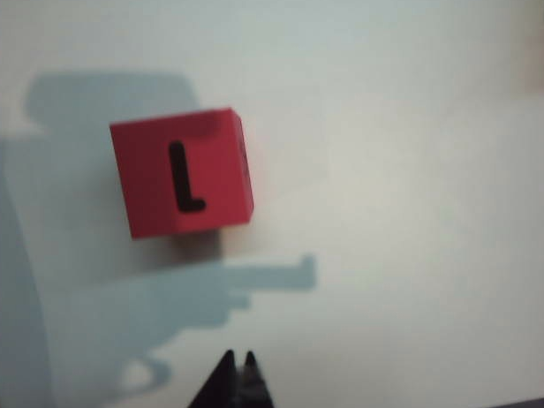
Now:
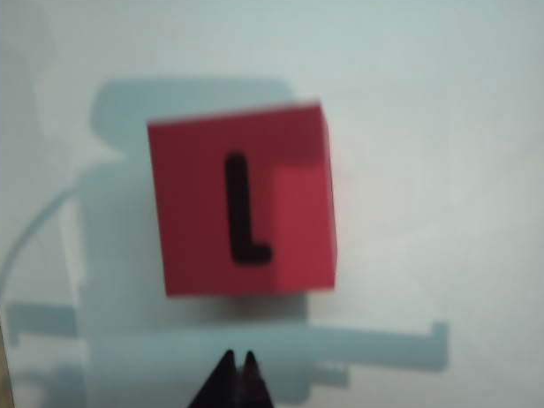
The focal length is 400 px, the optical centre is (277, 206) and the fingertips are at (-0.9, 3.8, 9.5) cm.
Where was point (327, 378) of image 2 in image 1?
[237, 302]
